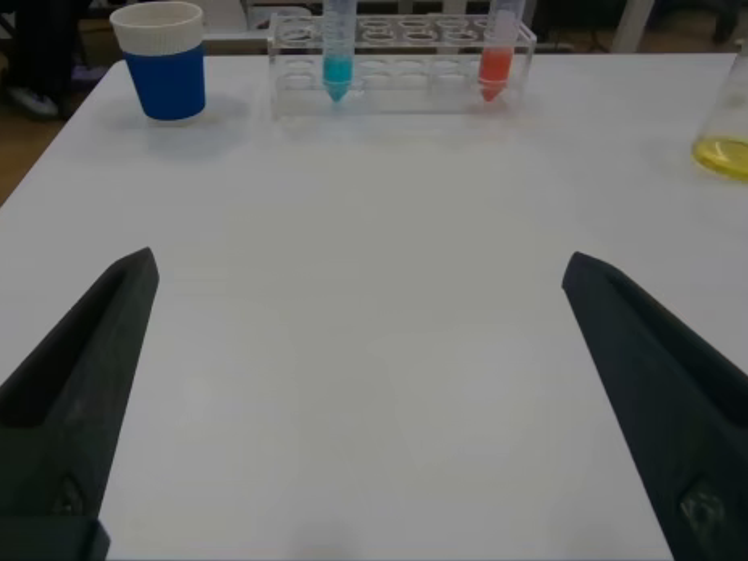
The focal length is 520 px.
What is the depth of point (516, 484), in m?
0.234
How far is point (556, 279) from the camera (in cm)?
33.2
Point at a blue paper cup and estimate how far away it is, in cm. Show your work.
Pixel: (158, 26)
Edge pixels: (127, 63), (201, 61)
Size in the image = √((201 - 127)² + (63 - 61)²) = 74 px
Real size ≈ 6.2 cm
Distance from the camera = focal length · real size / size in the image = 520 · 6.2 / 74 = 43.6 cm
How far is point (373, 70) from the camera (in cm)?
53.1
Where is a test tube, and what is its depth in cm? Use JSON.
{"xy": [495, 70], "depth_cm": 47.4}
